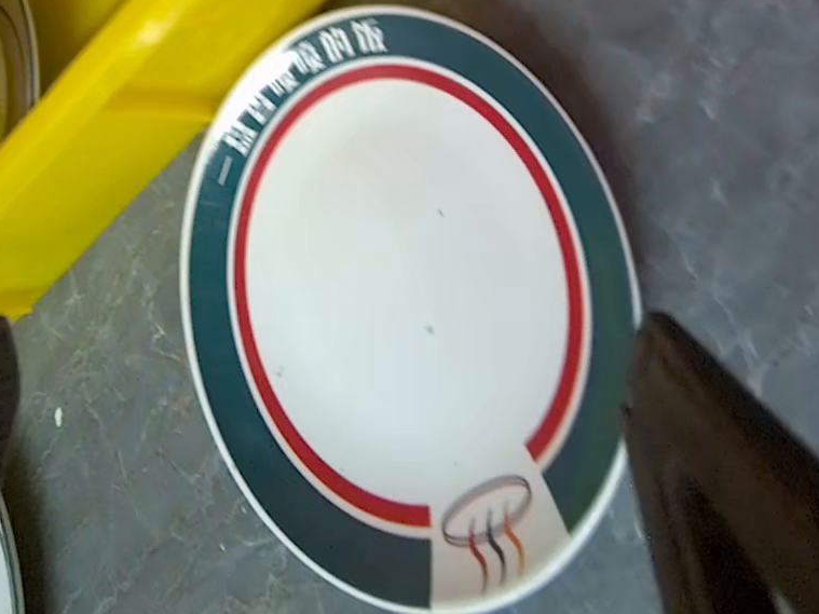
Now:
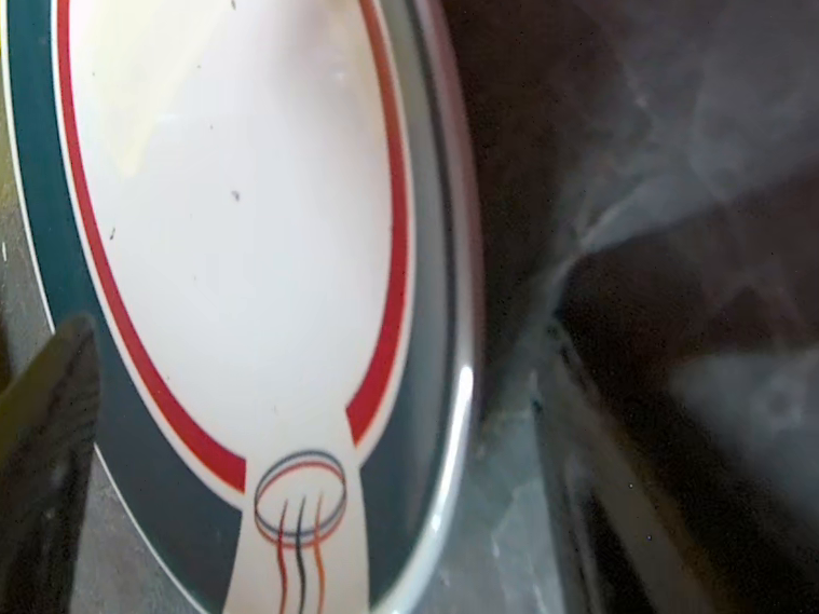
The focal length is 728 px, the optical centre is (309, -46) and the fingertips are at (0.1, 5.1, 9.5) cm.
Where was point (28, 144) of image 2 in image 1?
[201, 304]
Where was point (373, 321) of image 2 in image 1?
[551, 384]
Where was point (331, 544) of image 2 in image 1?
[523, 524]
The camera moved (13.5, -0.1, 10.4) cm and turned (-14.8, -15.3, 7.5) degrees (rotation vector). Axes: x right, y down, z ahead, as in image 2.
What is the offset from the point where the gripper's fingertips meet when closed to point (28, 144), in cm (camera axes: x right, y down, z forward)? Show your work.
Same point in image 1: (201, 304)
Lens distortion: small
Without the rotation = (201, 304) rotated by (14.8, 15.3, -7.5) degrees = (429, 92)
Shift in x = 429 - 28 = 401 px
Pixels from centre = 429 - 309 = 120 px
Depth = (focal length × move right - pixels from centre × move ahead) / shift = (728 × 13.5 - 120 × 10.4) / 401 = (9828 - 1248) / 401 = 8580 / 401 = 21.4 cm
Right of the camera ≈ -8.3 cm
Down from the camera ≈ 5.2 cm
Offset = (right, down, depth) - fingertips = (-8.3, 5.2, 21.4) - (0.1, 5.1, 9.5) = (-8.4, 0.1, 11.9) cm
Would the fingertips close on that exact spot? no
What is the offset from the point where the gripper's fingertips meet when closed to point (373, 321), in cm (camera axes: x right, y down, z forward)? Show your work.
Same point in image 1: (551, 384)
Lens distortion: small
Without the rotation = (551, 384) rotated by (14.8, 15.3, -7.5) degrees = (798, 152)
Shift in x = 798 - 373 = 425 px
Pixels from centre = 798 - 309 = 489 px
Depth = (focal length × move right - pixels from centre × move ahead) / shift = (728 × 13.5 - 489 × 10.4) / 425 = (9828 - 5085.6) / 425 = 4742.4 / 425 = 11.2 cm
Right of the camera ≈ 1.0 cm
Down from the camera ≈ 5.3 cm
Offset = (right, down, depth) - fingertips = (1.0, 5.3, 11.2) - (0.1, 5.1, 9.5) = (0.9, 0.2, 1.7) cm
Would the fingertips close on that exact spot? maybe
